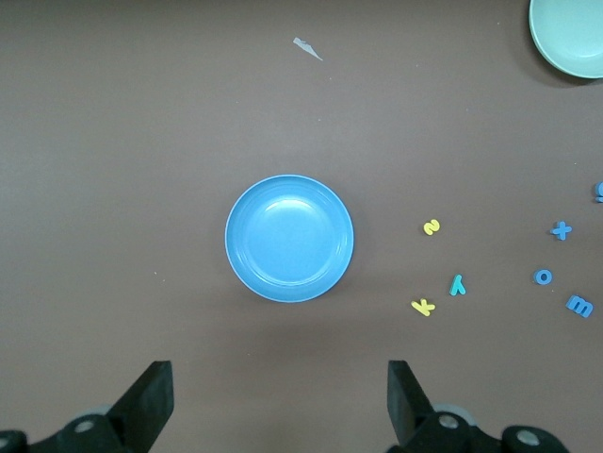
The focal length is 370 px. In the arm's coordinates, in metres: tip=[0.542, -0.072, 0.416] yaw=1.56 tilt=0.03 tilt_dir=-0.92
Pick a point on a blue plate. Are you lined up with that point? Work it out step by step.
Blue plate: pixel (289, 231)
Going straight down, the gripper lands at: (305, 241)
Offset right in the picture ≈ -0.024 m
Offset up in the picture ≈ 0.016 m
Picture right, in the arm's axes = (cos(yaw), sin(yaw)) = (cos(1.56), sin(1.56)) = (0.011, 1.000)
Picture up, in the arm's axes = (-sin(yaw), cos(yaw)) = (-1.000, 0.011)
Move = offset right * picture right + offset up * picture up = -0.024 * (0.011, 1.000) + 0.016 * (-1.000, 0.011) = (-0.016, -0.024) m
New position = tip + move = (0.542, -0.072) + (-0.016, -0.024) = (0.526, -0.096) m
Distance to move = sqrt((-0.016)^2 + (-0.024)^2) = 0.029 m
Lined up (within 0.02 m)? 0.029 >= 0.02, so no
